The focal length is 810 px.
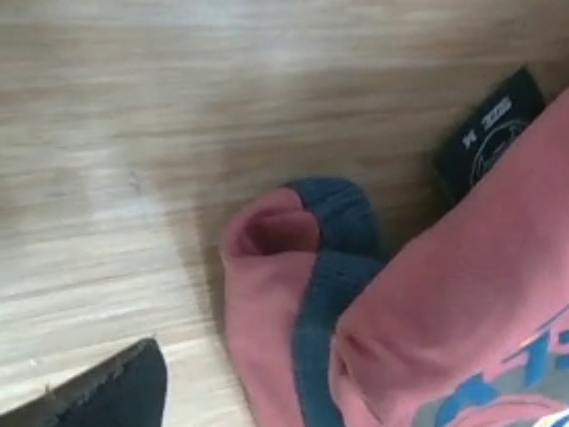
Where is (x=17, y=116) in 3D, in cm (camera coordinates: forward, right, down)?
(16.3, -4.9, -1.8)

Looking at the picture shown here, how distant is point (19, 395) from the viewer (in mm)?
189

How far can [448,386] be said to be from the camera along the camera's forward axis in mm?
157

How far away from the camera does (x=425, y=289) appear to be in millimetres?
159

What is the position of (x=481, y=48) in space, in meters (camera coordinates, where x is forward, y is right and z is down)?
(0.207, 0.051, -0.043)

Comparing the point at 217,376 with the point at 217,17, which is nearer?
the point at 217,17

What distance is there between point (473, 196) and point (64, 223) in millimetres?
86

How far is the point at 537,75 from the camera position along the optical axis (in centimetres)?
22.0

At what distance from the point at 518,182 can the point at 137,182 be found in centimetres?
8.1

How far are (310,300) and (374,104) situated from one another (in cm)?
5.2

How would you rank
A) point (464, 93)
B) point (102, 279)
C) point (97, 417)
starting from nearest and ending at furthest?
point (97, 417), point (102, 279), point (464, 93)

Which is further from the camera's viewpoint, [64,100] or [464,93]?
[464,93]

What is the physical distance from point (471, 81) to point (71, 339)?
116 mm

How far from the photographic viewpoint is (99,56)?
165 millimetres

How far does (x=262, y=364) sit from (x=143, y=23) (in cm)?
8.2

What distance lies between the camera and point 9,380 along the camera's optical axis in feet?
0.61

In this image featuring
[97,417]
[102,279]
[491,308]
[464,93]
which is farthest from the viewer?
[464,93]

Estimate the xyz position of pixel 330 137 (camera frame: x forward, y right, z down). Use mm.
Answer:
(198, 12, -18)

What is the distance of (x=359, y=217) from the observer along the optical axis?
19.1 centimetres

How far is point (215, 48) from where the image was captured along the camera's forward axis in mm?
175

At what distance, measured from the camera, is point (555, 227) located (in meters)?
0.16

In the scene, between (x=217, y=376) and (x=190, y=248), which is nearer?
(x=190, y=248)

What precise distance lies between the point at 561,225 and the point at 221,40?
81mm
